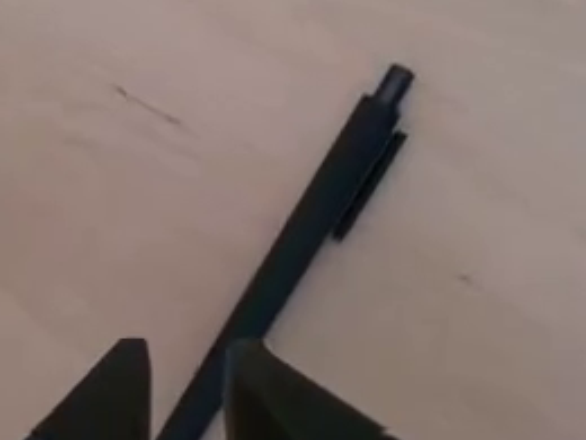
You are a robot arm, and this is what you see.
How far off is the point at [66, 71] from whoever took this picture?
7.7 inches.
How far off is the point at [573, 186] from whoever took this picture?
7.2 inches.
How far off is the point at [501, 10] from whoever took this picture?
7.2 inches.
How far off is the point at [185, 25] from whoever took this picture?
7.6 inches.
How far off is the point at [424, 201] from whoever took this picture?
7.3 inches.
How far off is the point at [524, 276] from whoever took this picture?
7.2 inches.
